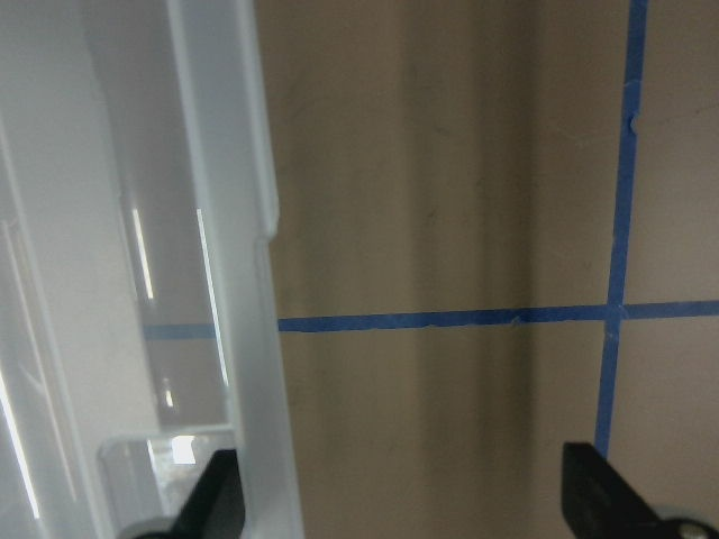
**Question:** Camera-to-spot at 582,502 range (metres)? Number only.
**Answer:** 0.132

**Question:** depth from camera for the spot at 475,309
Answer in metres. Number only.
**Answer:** 0.325

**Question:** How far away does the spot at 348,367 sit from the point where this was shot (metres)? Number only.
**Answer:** 0.333

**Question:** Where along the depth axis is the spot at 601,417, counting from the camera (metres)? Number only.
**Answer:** 0.345

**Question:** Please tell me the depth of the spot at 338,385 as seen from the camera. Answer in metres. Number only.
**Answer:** 0.336

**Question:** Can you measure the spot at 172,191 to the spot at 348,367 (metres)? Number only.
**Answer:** 0.152

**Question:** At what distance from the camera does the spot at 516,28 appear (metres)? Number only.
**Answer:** 0.284

